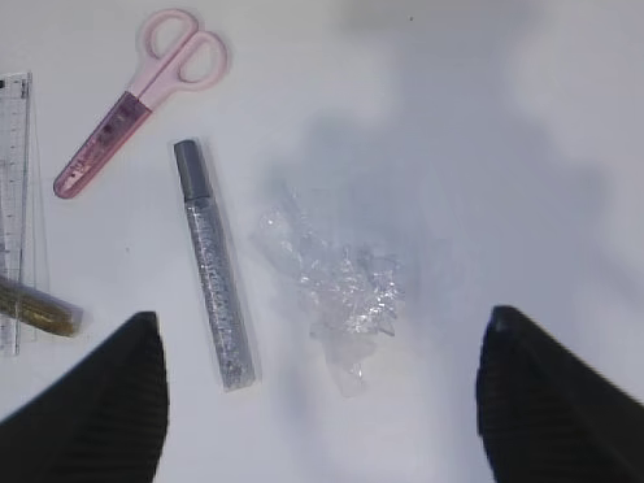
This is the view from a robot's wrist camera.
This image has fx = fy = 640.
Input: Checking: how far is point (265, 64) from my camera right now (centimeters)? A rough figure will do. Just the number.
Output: 34
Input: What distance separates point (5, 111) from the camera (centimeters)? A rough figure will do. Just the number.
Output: 36
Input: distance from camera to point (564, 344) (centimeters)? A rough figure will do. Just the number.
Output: 30
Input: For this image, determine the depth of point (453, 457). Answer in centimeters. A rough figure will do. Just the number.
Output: 31
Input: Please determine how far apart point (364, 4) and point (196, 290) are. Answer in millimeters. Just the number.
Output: 176
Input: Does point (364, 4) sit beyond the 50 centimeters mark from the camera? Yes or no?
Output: No.
